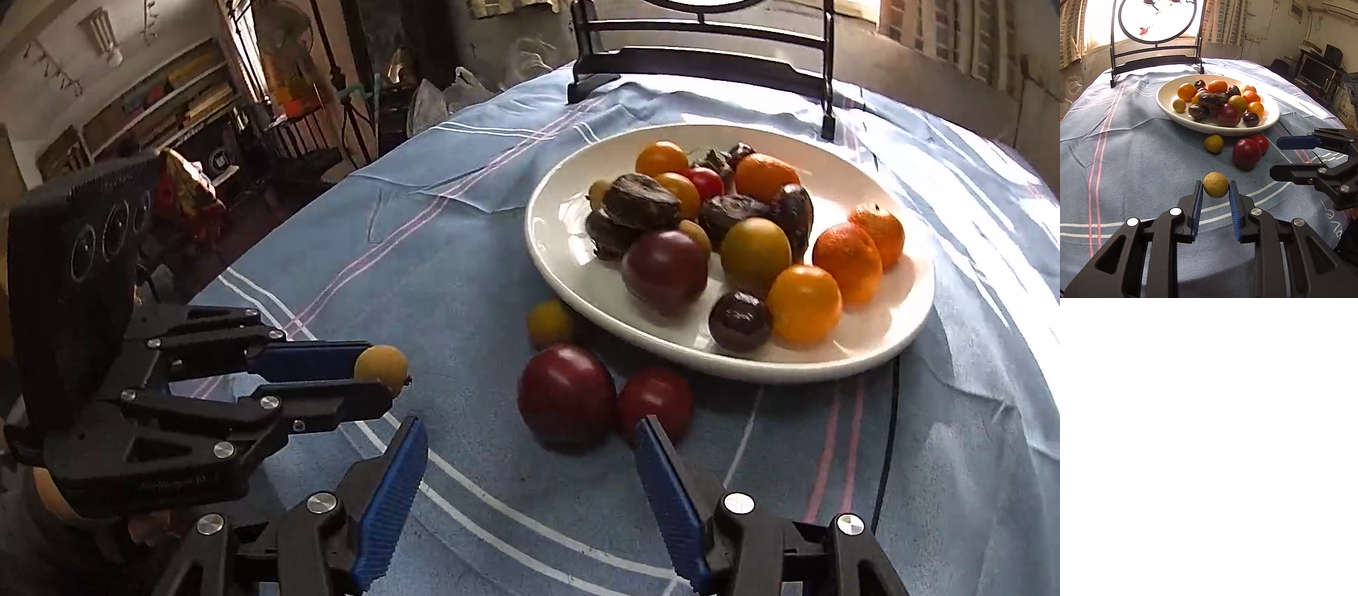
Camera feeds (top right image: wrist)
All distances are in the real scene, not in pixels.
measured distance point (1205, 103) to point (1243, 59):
134.4 cm
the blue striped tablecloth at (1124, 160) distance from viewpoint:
17.5 cm
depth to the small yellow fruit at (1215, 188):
11.6 cm
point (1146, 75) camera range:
42.7 cm
